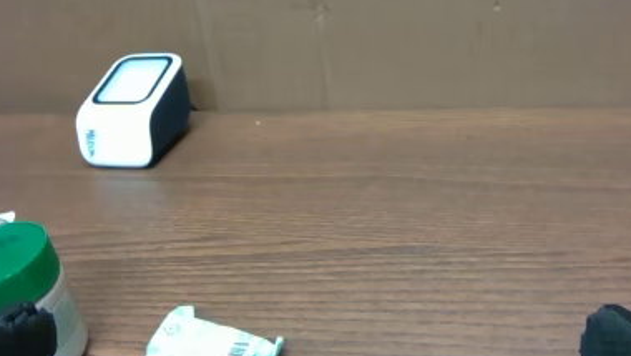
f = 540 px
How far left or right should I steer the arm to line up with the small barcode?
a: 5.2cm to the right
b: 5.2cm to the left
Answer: b
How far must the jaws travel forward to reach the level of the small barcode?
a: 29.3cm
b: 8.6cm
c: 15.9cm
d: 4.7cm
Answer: c
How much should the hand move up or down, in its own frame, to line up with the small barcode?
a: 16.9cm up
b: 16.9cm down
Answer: b
